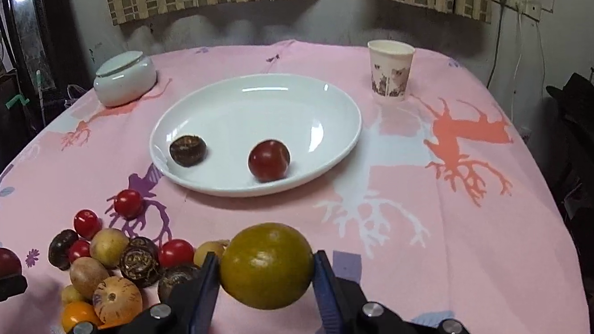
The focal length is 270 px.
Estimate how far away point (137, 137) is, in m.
0.374
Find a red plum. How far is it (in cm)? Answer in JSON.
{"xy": [269, 160], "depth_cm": 25.2}
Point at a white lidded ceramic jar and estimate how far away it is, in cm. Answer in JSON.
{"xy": [124, 76], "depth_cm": 44.4}
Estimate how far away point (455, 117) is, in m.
0.318
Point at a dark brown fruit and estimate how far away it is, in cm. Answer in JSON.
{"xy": [188, 150], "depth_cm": 29.2}
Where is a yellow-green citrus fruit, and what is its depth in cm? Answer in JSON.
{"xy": [267, 266], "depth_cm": 10.0}
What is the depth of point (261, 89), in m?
0.401
